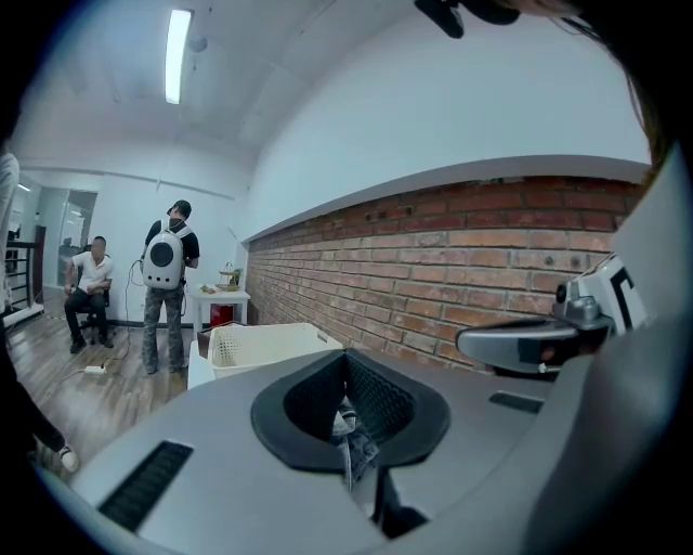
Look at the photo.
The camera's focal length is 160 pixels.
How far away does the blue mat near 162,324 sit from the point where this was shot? No blue mat in view, so I can't say.
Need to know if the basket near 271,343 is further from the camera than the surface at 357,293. No.
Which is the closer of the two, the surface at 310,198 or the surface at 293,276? The surface at 310,198.
